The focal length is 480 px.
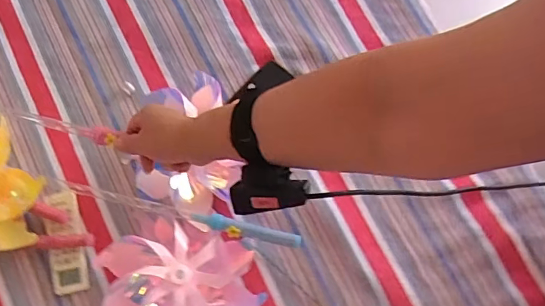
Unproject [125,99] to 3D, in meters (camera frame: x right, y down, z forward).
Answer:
(-0.224, -0.080, 0.709)

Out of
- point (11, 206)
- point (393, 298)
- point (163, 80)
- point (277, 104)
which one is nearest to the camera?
point (277, 104)

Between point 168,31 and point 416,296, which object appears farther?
point 168,31

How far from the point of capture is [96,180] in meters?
0.673

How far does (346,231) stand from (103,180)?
35.4 centimetres

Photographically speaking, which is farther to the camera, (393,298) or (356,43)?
(356,43)

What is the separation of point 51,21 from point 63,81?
4.05 inches

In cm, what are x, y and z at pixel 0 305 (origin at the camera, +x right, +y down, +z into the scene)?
(-35.9, 20.1, 59.3)

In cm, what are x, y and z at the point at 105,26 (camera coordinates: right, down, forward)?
(-26.4, -19.9, 74.3)

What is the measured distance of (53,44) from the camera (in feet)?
2.374

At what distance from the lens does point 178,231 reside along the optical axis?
24.58 inches

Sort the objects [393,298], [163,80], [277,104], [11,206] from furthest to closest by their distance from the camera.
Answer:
[163,80] → [393,298] → [11,206] → [277,104]

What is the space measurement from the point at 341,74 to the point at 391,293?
388mm

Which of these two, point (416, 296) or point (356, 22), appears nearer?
point (416, 296)

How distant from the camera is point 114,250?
59.9 cm

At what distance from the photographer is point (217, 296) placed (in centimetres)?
60.5

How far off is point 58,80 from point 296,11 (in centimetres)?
38.7

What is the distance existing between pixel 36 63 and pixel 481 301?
721 mm

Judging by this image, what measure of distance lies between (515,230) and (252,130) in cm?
45.5

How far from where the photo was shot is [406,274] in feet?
2.121

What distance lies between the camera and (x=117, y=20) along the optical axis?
2.440 feet

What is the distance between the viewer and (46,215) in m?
0.618

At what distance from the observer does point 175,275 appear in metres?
0.590
